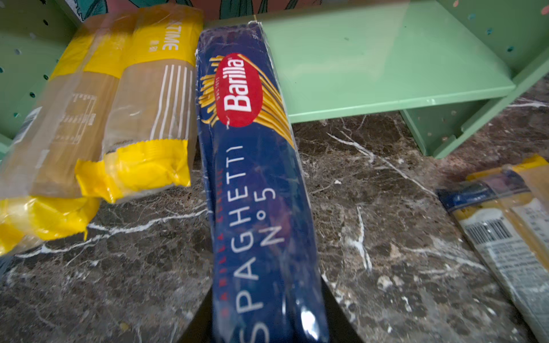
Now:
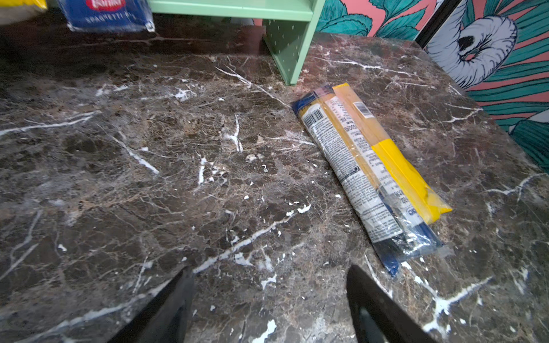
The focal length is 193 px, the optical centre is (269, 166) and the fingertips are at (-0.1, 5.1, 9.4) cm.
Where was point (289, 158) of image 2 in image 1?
[444, 291]
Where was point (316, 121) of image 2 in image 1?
[496, 240]
